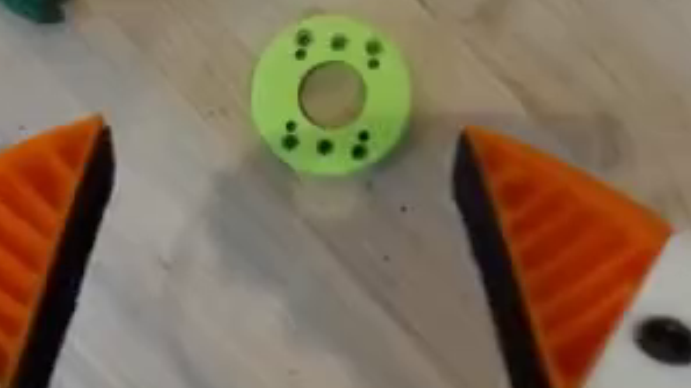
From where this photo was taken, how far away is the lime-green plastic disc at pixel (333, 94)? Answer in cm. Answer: Approximately 48.8 cm
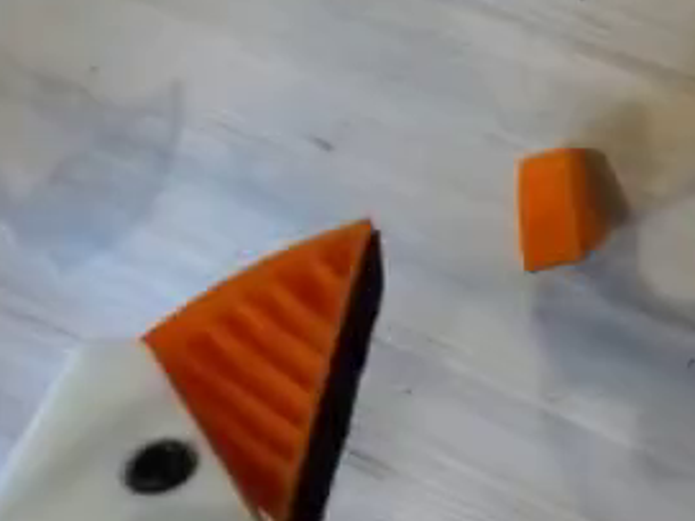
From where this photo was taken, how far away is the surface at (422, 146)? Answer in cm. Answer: Approximately 40.4 cm
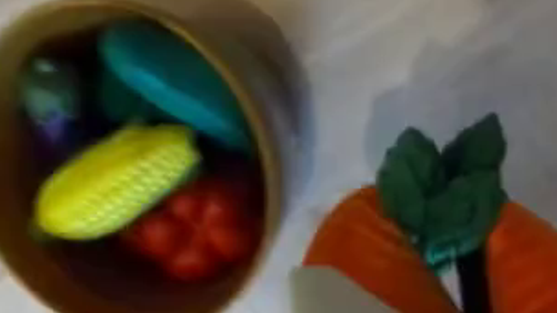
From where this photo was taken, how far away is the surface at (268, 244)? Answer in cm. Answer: Approximately 27.4 cm
